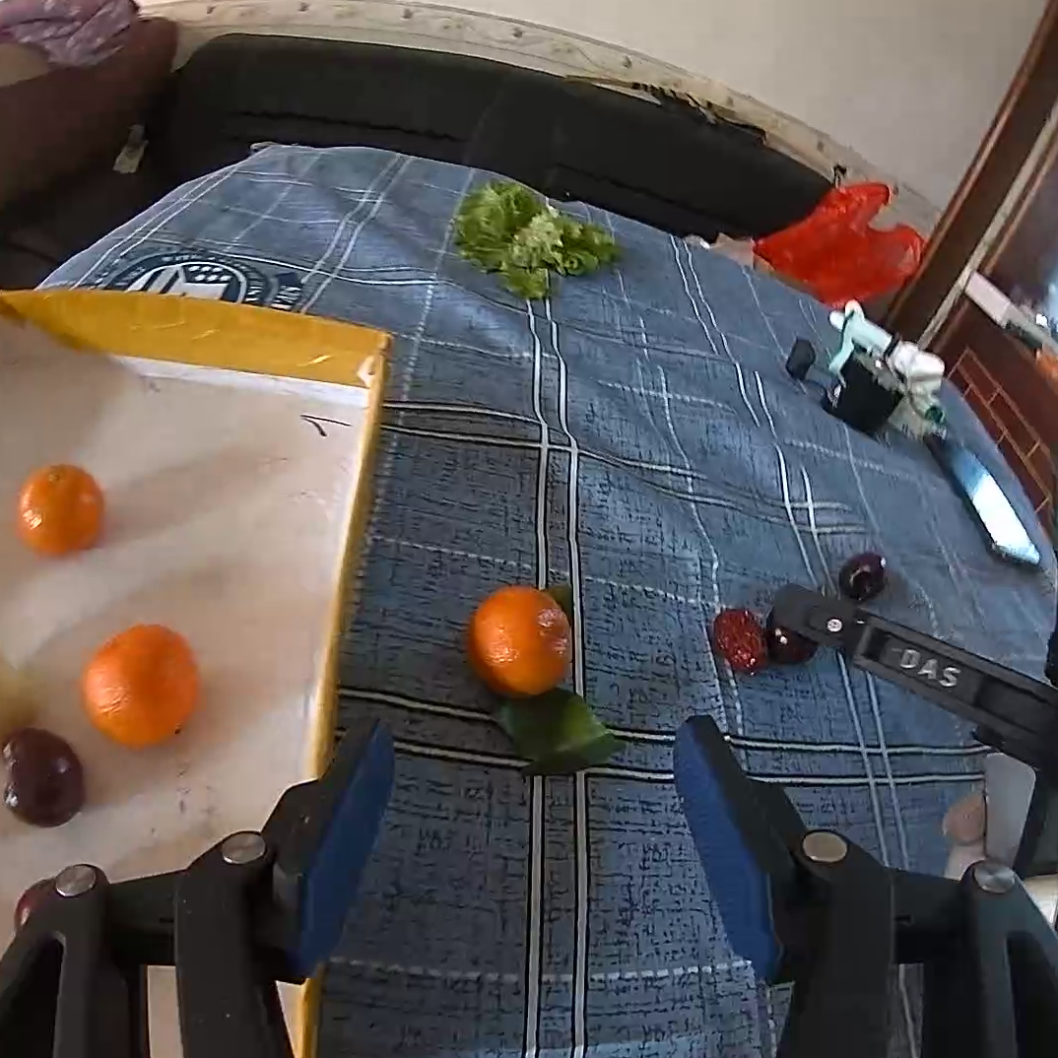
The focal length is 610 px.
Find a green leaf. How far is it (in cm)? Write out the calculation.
Pixel: (558, 731)
Opposite edges: (517, 751), (592, 710)
Apparent size = √((592 − 517)² + (751 − 710)²) = 85 px
True size ≈ 2.8 cm
Distance from the camera = focal length × true size ÷ apparent size = 610 × 2.8 ÷ 85 = 20.1 cm
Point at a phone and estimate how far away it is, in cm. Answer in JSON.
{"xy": [986, 497], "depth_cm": 43.3}
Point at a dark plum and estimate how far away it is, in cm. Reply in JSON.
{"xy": [42, 774], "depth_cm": 11.8}
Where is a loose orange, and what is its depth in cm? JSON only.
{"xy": [520, 641], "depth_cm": 19.0}
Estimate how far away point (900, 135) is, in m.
1.199
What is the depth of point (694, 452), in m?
0.338
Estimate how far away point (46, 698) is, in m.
0.147
